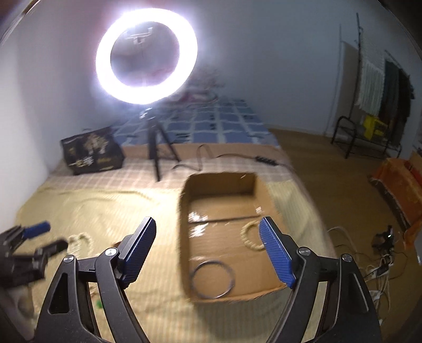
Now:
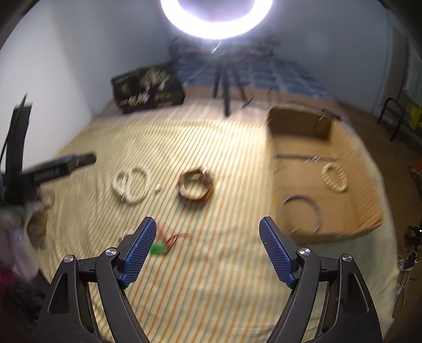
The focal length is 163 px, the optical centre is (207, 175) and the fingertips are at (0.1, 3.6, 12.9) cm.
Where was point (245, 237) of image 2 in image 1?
[165, 296]
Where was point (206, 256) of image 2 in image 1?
[136, 310]
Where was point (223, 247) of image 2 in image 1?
[148, 304]
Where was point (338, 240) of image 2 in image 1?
[245, 301]
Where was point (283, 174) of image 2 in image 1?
[198, 240]
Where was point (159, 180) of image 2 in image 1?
[99, 247]
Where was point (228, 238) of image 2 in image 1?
[151, 298]
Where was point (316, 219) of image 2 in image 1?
[229, 280]
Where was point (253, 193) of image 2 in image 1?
[171, 260]
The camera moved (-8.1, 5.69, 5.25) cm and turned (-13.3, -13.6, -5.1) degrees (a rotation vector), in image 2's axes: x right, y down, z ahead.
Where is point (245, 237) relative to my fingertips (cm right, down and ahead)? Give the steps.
Same point in image 1: (165, 296)
Lens distortion: too large to triangulate
Depth: about 20.3 cm
Right of the camera: about 5.1 cm
Down from the camera: about 8.3 cm
From the fingertips = (right, down, depth) - fingertips = (5.1, 8.3, 20.3) - (0.1, 3.6, 12.9) = (5.0, 4.7, 7.4) cm
Between the fingers? no
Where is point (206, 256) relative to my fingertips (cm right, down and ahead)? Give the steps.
Same point in image 1: (136, 310)
Lens distortion: too large to triangulate
Depth: about 19.4 cm
Right of the camera: about -0.2 cm
Down from the camera: about 10.6 cm
From the fingertips = (right, down, depth) - fingertips = (-0.2, 10.6, 19.4) - (0.1, 3.6, 12.9) = (-0.3, 7.0, 6.5) cm
Between the fingers? no
